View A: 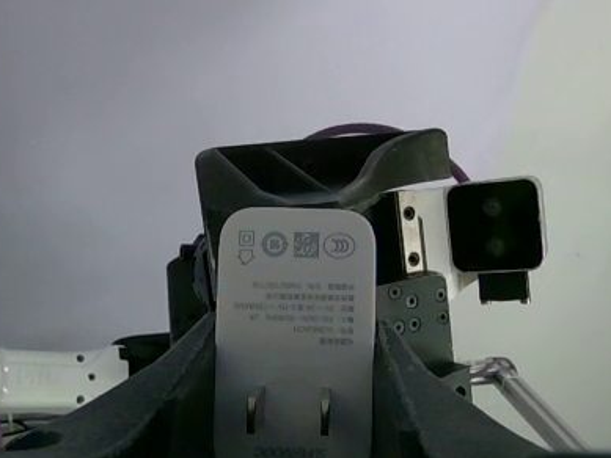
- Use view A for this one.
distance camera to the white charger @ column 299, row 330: 11.9 cm
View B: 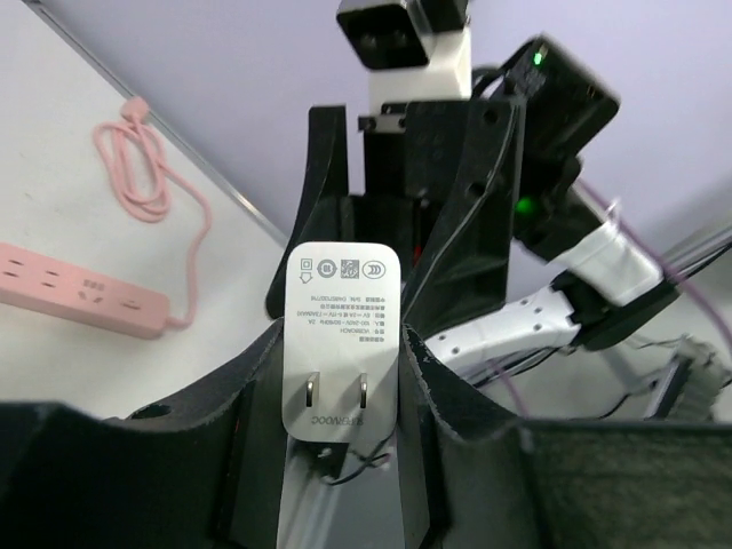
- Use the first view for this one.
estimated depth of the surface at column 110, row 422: 8.2 cm
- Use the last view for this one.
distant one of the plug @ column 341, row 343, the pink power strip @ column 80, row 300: The pink power strip
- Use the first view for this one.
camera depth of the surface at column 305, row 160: 23.1 cm
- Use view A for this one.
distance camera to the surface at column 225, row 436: 11.8 cm
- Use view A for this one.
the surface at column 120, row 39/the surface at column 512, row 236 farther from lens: The surface at column 120, row 39
